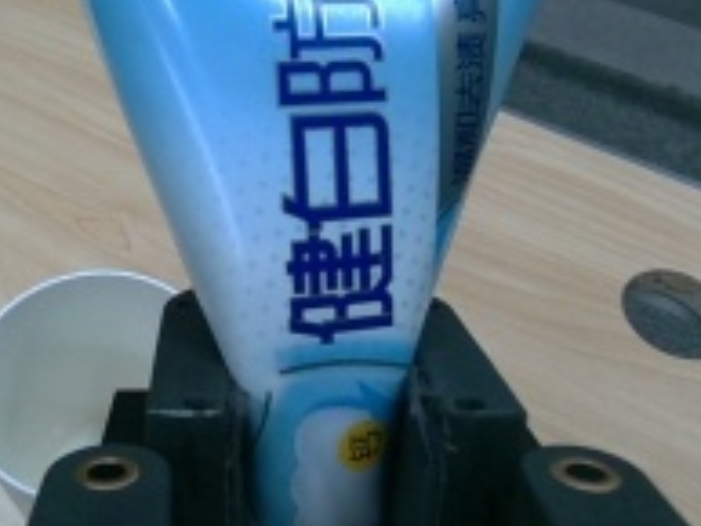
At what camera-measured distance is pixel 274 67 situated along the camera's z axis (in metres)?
0.073

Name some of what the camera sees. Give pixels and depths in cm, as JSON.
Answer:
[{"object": "round grey disc", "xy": [677, 313], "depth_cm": 40.8}, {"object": "cup", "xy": [56, 382], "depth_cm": 25.7}]

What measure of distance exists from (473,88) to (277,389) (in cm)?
3.6

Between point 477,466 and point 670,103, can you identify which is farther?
point 670,103

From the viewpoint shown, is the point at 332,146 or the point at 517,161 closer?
the point at 332,146

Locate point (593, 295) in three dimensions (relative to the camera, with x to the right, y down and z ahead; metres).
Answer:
(0.111, 0.016, 0.385)

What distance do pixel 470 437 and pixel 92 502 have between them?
0.035 meters

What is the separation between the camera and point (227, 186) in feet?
0.245

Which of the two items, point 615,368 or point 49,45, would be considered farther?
point 49,45

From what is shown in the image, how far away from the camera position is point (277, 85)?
0.073 m

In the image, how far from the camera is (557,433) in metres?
0.336

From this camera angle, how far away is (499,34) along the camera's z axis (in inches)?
3.16

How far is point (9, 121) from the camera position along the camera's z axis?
16.05 inches

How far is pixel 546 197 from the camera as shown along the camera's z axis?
0.422m

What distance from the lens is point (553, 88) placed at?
1511mm

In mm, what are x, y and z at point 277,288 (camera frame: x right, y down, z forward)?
(-7, 3, 78)

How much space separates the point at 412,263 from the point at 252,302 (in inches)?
0.65

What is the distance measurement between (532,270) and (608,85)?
1.245 m
